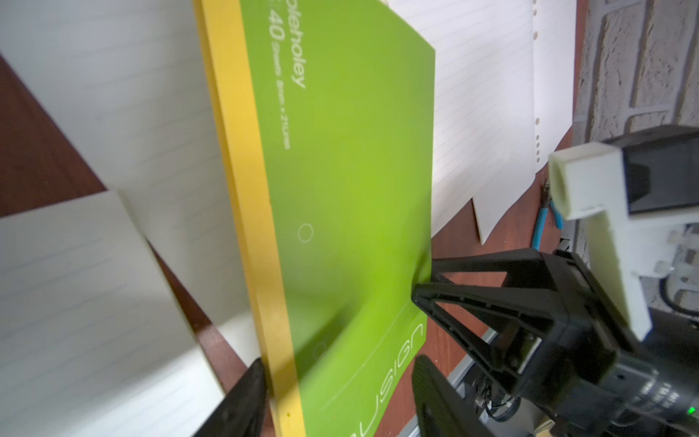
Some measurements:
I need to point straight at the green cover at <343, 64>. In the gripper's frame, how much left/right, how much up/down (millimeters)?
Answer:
1 millimeter left and 96 millimeters up.
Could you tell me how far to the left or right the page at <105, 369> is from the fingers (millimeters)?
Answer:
75 millimeters left.
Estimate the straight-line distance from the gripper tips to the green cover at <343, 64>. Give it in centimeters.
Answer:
10 centimeters.
